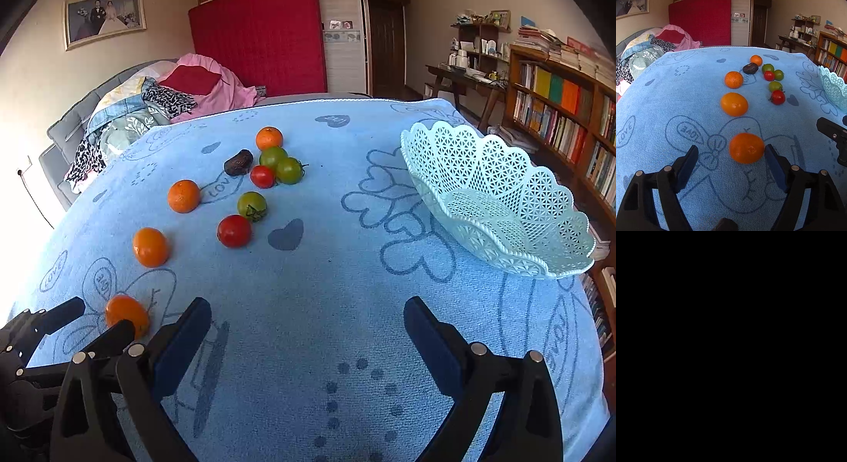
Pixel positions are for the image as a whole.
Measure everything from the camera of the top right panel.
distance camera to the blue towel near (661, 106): 0.19 m.
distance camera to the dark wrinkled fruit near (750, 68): 0.26 m.
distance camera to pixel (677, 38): 1.27 m.
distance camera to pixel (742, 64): 0.32 m.
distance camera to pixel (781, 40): 2.71 m.
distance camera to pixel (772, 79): 0.25 m.
